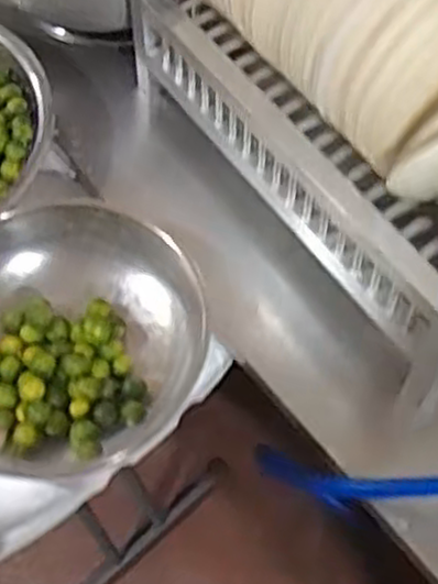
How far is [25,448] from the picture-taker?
80.3cm

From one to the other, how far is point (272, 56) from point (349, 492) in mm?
419

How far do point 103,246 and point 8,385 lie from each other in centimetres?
17.9

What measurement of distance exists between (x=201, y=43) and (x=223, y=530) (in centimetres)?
88.8

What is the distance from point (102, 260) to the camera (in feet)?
2.98

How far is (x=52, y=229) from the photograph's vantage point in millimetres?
894

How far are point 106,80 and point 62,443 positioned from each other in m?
0.54

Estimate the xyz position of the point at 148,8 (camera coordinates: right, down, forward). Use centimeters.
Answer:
(-7.5, -30.2, 87.0)

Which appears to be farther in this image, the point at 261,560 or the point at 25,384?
the point at 261,560

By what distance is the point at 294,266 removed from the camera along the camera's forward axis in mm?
920

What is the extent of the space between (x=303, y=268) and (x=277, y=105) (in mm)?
196

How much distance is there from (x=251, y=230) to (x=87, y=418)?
0.917 feet

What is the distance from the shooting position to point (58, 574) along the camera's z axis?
1401 millimetres

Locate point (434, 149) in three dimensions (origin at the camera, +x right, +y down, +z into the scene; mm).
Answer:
(170, -113, 640)

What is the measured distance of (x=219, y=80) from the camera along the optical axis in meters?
0.83

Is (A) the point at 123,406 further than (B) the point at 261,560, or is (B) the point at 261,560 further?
(B) the point at 261,560

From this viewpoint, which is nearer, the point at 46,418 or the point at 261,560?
the point at 46,418

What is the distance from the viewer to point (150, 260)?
87.6cm

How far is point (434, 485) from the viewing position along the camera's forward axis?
71.0 cm

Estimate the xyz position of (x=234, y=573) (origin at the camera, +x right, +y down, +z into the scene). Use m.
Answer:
(0.029, 0.462, 1.415)

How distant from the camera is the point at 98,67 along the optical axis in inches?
44.58
